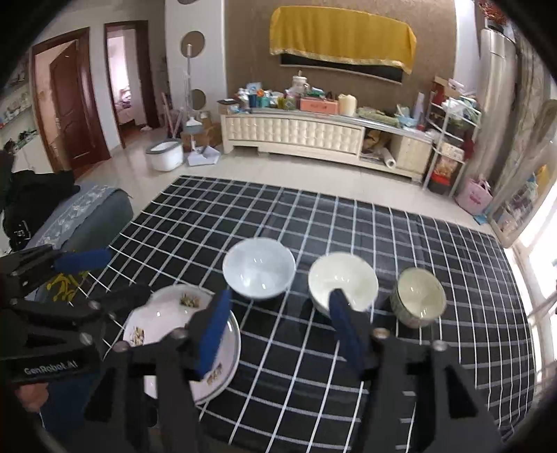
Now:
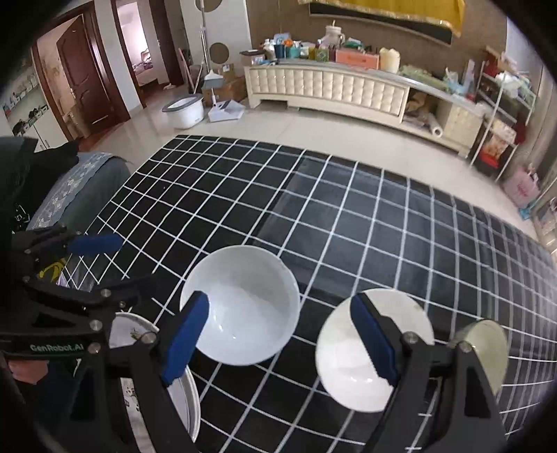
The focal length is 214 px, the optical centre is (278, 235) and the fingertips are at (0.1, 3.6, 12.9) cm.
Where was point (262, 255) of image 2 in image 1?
[270, 244]
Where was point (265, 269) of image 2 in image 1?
[274, 256]
